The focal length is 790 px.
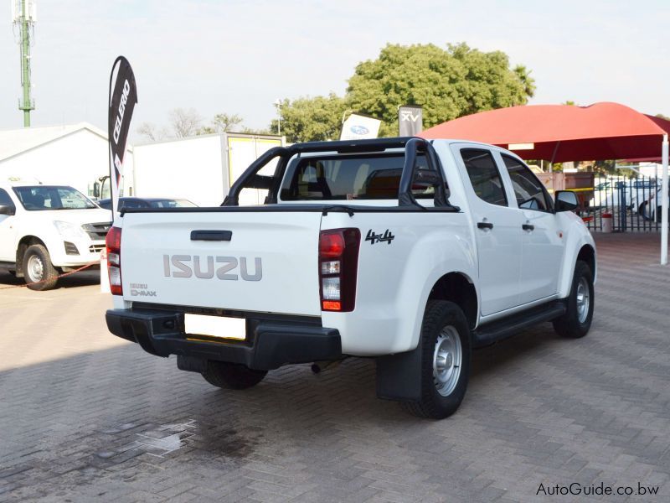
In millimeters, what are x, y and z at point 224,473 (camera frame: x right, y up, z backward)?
(-594, -1196, -4266)

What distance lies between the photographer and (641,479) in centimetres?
403

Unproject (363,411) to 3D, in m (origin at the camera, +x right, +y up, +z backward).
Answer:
(0.19, -1.10, -5.46)

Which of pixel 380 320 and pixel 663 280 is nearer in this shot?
pixel 380 320

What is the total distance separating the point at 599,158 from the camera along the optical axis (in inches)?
970

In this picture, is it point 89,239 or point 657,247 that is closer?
point 89,239

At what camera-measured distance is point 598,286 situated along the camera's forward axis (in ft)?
38.7

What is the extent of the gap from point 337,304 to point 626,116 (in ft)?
47.7

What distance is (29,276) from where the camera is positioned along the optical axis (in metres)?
13.5

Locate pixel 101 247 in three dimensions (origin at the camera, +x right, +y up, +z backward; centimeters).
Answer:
(-391, 6, -1325)

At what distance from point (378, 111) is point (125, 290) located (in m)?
45.7

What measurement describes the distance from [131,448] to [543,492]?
7.82ft

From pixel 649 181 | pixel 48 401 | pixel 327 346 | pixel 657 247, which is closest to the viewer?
pixel 327 346

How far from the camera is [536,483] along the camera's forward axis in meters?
4.02

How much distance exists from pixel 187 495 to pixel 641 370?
4029 mm

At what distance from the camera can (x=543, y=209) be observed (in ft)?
23.0

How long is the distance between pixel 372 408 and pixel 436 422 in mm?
568

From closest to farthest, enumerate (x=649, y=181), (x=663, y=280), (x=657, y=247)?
1. (x=663, y=280)
2. (x=657, y=247)
3. (x=649, y=181)

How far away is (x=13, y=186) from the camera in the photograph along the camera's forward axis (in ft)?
46.7

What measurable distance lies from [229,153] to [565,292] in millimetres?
17171

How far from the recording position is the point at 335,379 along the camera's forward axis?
6.39m

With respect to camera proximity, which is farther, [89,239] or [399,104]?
[399,104]

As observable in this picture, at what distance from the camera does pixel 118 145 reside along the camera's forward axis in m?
12.4
